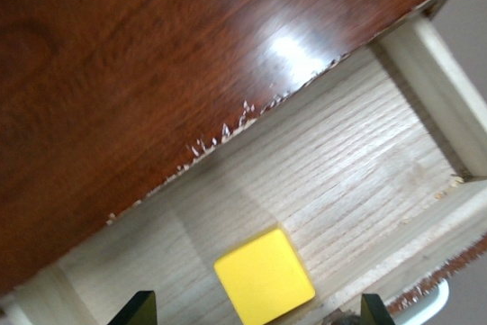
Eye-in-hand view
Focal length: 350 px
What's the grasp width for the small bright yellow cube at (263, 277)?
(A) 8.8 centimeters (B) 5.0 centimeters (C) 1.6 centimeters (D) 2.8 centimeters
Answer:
B
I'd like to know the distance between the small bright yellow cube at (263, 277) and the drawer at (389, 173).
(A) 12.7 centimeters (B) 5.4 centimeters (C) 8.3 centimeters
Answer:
A
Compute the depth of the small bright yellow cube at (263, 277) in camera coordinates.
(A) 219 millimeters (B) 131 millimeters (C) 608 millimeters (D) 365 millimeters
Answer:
A
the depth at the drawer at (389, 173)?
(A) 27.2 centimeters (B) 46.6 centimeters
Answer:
A
